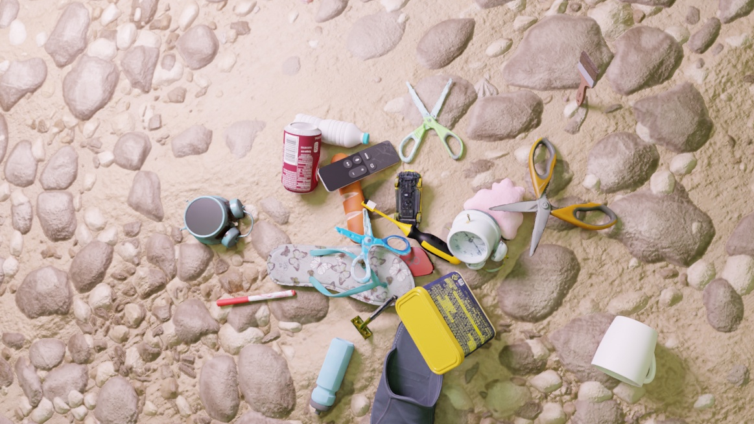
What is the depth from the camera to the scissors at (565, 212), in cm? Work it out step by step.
Opposite edges: (534, 141), (612, 226)
Real size across the view ≈ 19.2 cm
Apparent size = √((612 - 534)² + (226 - 141)²) = 115 px
Focal length ≈ 590 px
Distance from the camera = focal length · real size / apparent size = 590 · 19.2 / 115 = 98.5 cm
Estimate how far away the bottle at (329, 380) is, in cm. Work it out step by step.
Opposite edges: (345, 339), (318, 413)
Real size across the view ≈ 13.2 cm
Apparent size = √((345 - 318)² + (413 - 339)²) = 79 px
Distance from the camera = focal length · real size / apparent size = 590 · 13.2 / 79 = 98.6 cm
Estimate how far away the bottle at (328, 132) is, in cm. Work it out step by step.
Opposite edges: (293, 121), (369, 136)
Real size across the view ≈ 13.8 cm
Apparent size = √((369 - 293)² + (136 - 121)²) = 77 px
Distance from the camera = focal length · real size / apparent size = 590 · 13.8 / 77 = 105.7 cm
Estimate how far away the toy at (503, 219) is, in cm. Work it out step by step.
Opposite edges: (466, 200), (515, 236)
Real size across the view ≈ 10.3 cm
Apparent size = √((515 - 466)² + (236 - 200)²) = 61 px
Distance from the camera = focal length · real size / apparent size = 590 · 10.3 / 61 = 99.6 cm
